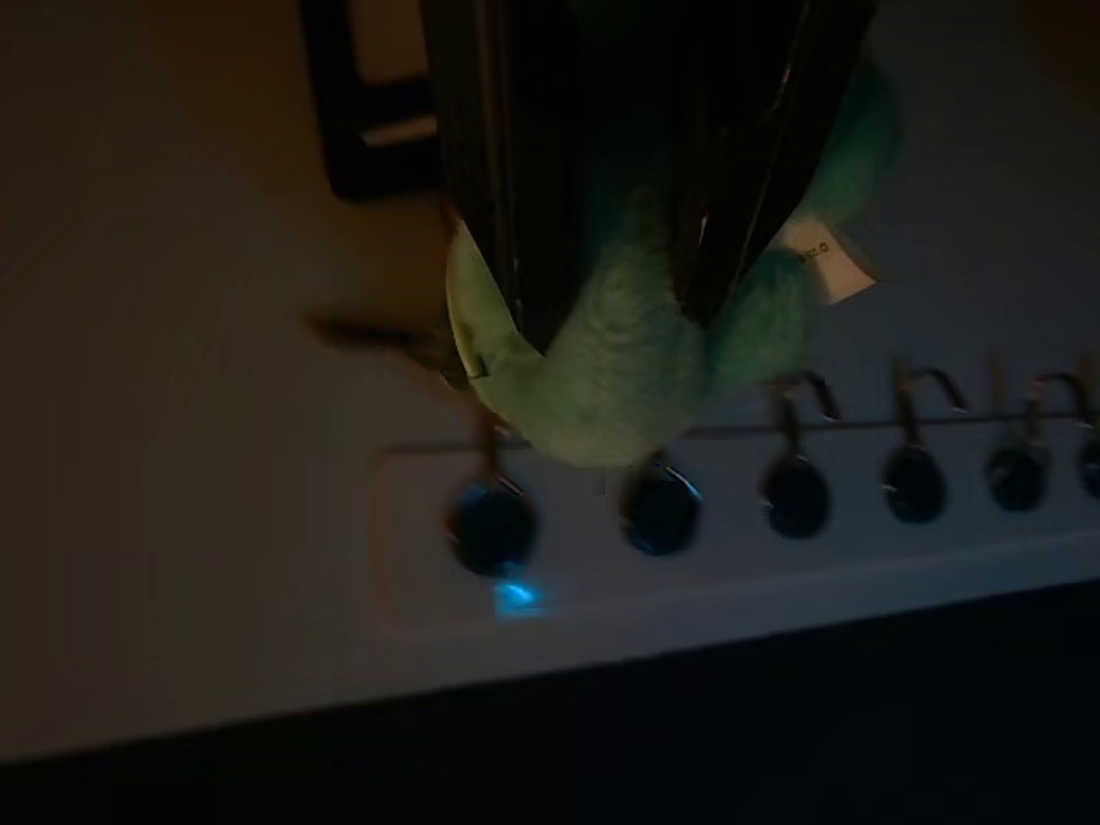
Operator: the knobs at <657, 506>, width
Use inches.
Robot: 0.8 in.
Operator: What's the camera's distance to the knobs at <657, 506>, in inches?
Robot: 6.6 in.
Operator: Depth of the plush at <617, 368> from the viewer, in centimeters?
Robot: 9.2 cm.
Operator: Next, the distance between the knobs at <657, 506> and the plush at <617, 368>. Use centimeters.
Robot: 8.2 cm.
